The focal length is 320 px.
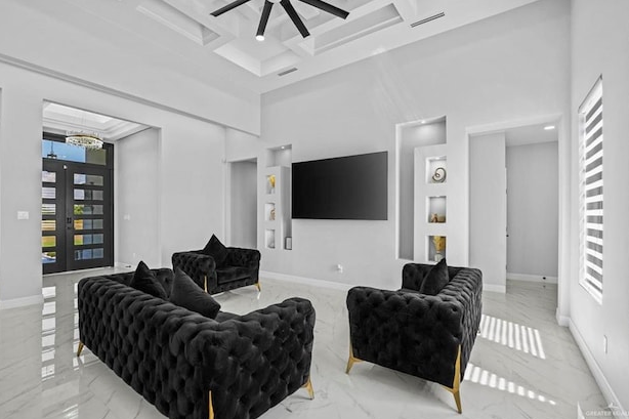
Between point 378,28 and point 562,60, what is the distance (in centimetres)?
219

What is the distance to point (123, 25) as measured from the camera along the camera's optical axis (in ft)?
13.4

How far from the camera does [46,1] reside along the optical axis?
3575 millimetres

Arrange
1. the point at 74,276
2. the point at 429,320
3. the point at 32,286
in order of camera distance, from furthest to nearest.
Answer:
the point at 74,276 → the point at 32,286 → the point at 429,320

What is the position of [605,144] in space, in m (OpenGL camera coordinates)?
(2.11, 0.47, -2.30)

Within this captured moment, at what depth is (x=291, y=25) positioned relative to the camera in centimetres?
430

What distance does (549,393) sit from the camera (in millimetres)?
2227

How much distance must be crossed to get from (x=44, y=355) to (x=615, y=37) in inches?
198

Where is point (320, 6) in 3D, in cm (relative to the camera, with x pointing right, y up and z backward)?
(6, 201, -316)

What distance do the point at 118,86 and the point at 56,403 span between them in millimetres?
3867

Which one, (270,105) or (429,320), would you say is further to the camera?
(270,105)

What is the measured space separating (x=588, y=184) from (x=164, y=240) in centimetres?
647

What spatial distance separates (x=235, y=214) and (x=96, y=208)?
10.0 feet

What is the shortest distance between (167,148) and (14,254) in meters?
2.93

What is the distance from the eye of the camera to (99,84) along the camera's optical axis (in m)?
4.23

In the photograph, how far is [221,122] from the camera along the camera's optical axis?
19.1 ft

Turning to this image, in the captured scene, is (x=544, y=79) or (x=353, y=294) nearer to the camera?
(x=353, y=294)

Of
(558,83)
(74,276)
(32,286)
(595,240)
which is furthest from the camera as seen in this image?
(74,276)

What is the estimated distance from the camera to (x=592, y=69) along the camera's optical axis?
106 inches

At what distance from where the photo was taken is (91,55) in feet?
13.6

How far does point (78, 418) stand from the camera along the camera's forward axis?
6.41 feet

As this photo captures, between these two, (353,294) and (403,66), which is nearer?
(353,294)

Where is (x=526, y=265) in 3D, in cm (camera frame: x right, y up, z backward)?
(385, -102, -580)
